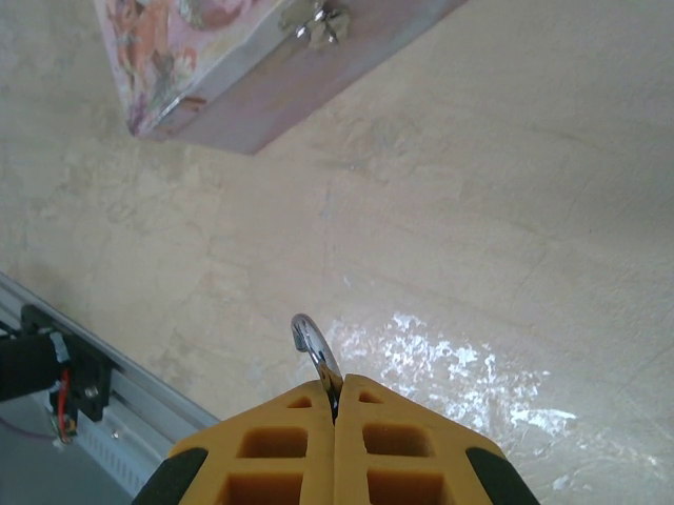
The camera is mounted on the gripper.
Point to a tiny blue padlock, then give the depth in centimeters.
I can't see the tiny blue padlock here.
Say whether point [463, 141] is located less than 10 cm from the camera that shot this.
No
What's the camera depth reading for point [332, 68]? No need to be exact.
Roughly 22 cm
